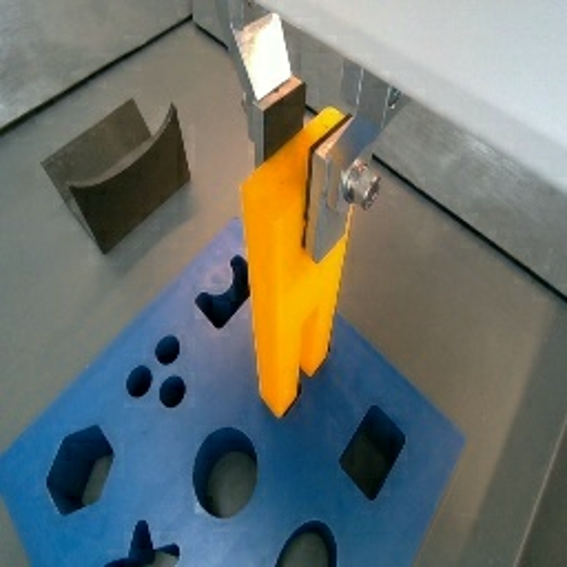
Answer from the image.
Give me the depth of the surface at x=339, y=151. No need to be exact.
Its depth is about 0.11 m.
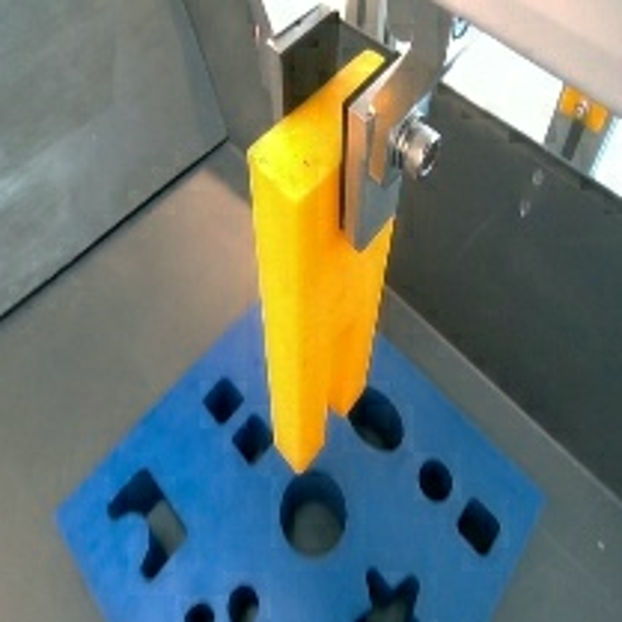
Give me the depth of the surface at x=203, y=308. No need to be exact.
Its depth is about 0.43 m.
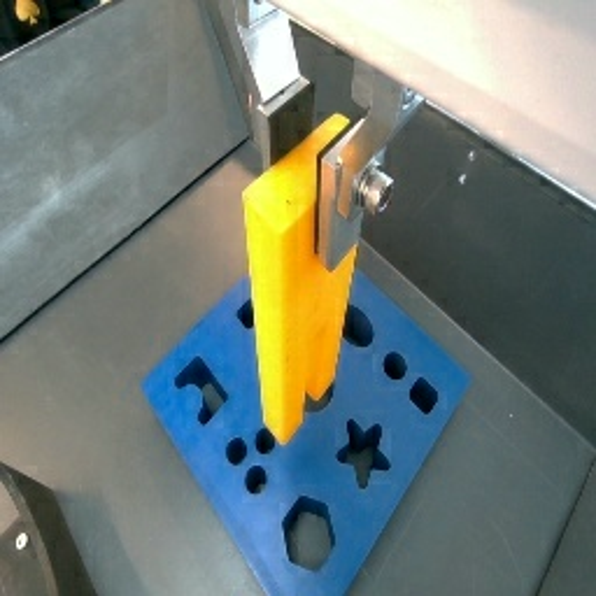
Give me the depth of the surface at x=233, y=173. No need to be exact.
Its depth is about 0.55 m.
